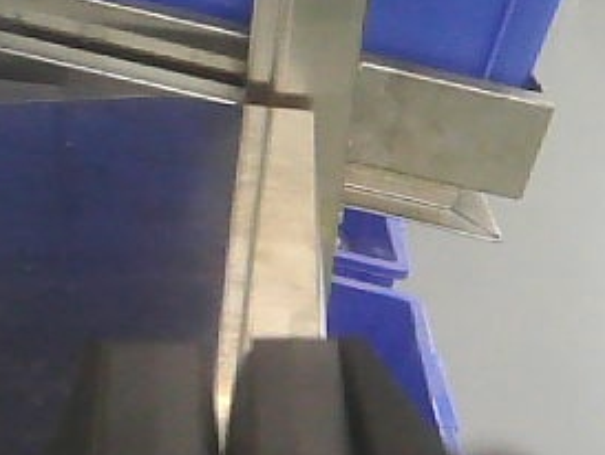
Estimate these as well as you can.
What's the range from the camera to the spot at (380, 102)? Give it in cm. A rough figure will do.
70

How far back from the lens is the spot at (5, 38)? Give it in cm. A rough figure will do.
64

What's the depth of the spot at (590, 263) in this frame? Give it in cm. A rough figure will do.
213

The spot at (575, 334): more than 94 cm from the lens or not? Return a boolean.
True

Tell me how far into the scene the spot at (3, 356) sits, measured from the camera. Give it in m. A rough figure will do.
0.39

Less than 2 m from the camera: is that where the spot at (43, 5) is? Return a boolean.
True

